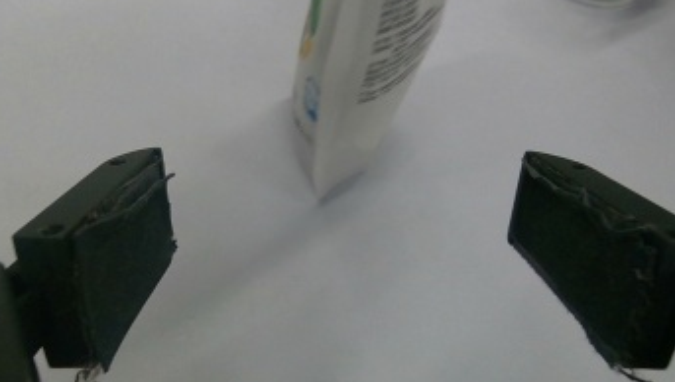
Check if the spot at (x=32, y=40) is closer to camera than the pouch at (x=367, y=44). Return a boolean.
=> false
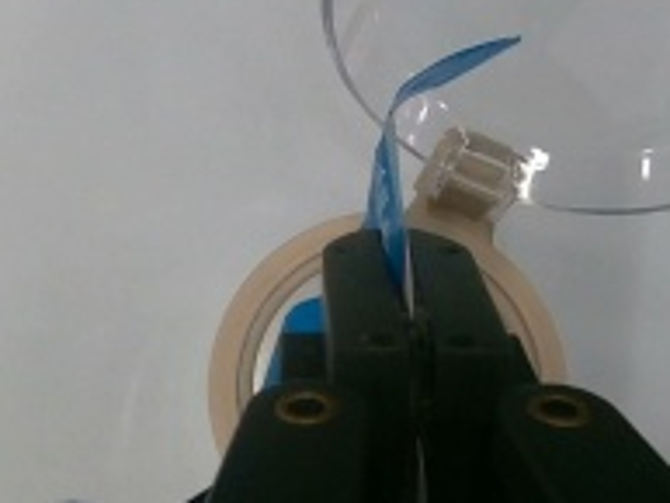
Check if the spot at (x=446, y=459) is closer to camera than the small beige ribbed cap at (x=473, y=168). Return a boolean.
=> true
